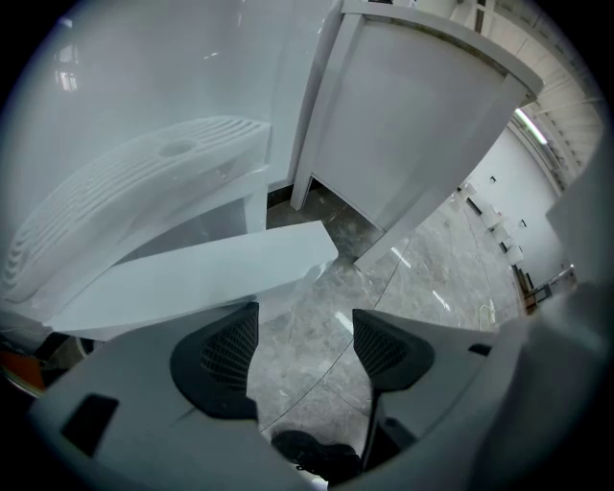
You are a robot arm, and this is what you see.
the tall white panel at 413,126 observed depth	244 millimeters.
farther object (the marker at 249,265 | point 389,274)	No marker in this image.
